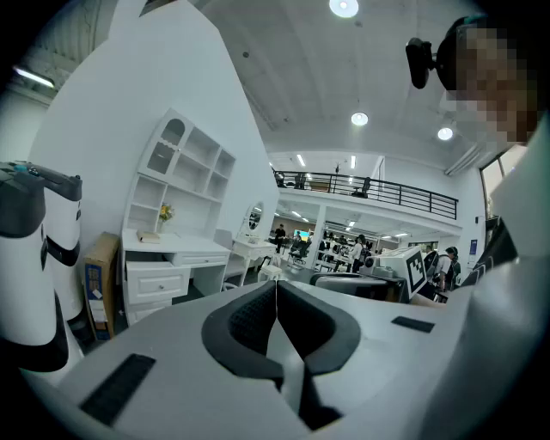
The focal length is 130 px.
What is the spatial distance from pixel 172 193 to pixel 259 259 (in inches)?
96.37

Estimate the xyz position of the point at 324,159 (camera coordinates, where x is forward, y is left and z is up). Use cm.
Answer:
(580.6, -235.2, 293.3)

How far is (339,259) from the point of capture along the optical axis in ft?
14.044

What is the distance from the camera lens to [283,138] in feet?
17.612

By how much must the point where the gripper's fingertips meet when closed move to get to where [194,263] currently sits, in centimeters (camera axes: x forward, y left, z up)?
(95.7, 77.4, -36.2)

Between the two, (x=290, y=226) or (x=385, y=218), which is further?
(x=290, y=226)

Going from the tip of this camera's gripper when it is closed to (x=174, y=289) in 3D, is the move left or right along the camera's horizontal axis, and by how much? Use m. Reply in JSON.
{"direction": "left", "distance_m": 0.689}

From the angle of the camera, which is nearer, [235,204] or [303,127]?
[235,204]

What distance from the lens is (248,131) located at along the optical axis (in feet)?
6.951

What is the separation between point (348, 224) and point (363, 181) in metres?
2.011

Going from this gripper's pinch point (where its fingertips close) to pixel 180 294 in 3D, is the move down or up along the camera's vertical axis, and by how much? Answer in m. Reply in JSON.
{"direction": "down", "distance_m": 0.478}

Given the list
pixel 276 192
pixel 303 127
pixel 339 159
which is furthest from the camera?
pixel 339 159

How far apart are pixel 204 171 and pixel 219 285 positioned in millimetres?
1490

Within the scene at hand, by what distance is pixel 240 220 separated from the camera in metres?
2.436

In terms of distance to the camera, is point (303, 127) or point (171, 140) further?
point (303, 127)

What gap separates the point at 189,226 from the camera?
1554 mm

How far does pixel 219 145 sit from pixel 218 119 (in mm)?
530

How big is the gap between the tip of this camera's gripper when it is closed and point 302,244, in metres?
4.793

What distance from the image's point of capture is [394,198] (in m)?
3.874

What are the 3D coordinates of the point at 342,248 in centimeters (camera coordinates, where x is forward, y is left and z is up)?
(456.8, -251.9, -113.0)

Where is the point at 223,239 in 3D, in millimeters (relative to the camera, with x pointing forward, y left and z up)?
(2086, 884, -340)

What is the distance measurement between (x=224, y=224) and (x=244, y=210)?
1.754 ft

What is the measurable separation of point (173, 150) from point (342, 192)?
560.3 centimetres

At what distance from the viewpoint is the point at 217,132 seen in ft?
5.216

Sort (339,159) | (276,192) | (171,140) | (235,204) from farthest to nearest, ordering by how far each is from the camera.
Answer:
1. (339,159)
2. (276,192)
3. (235,204)
4. (171,140)

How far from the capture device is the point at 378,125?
10.443 ft

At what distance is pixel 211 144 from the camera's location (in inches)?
56.36
